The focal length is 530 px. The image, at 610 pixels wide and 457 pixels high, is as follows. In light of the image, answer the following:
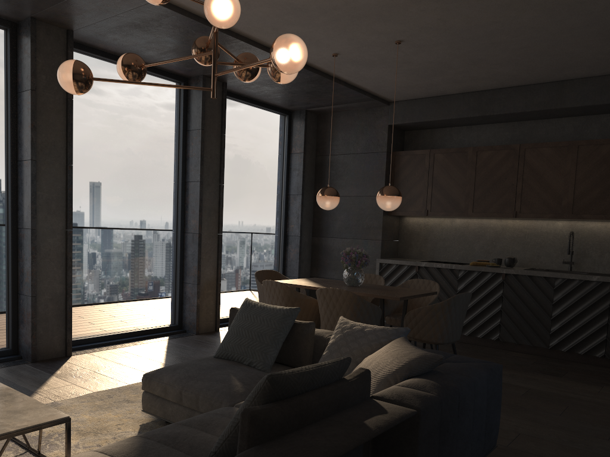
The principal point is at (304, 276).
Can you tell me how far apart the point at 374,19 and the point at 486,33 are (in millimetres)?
1004

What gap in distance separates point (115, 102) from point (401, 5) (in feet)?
10.1

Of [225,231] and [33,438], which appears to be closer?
[33,438]

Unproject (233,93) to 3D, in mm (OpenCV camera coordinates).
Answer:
(-910, -2340, 6722)

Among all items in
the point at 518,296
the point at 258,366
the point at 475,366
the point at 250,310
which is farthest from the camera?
the point at 518,296

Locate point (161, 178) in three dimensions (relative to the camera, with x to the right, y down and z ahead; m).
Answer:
(-1.64, -1.13, 6.01)

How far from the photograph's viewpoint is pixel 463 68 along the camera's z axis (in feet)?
18.1

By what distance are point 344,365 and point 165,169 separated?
4509 mm

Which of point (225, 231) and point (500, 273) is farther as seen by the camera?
point (225, 231)

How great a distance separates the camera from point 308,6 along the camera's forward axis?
415 centimetres

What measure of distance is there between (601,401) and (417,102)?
423cm

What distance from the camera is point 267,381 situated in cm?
188

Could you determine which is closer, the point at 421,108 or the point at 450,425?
the point at 450,425

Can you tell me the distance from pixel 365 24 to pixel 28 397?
379 cm

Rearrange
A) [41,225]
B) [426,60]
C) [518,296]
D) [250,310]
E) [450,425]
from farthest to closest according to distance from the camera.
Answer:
1. [518,296]
2. [426,60]
3. [41,225]
4. [250,310]
5. [450,425]

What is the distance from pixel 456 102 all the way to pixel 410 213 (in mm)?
1495

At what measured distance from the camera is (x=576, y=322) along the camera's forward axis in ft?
18.7

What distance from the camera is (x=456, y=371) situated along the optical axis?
2.81 meters

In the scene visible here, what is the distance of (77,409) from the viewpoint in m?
3.58

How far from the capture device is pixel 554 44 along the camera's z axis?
4707 millimetres

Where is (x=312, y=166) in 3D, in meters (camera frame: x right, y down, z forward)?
(0.11, -1.63, 7.78)

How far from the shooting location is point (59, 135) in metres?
4.78

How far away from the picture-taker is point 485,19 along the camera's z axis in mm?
4232
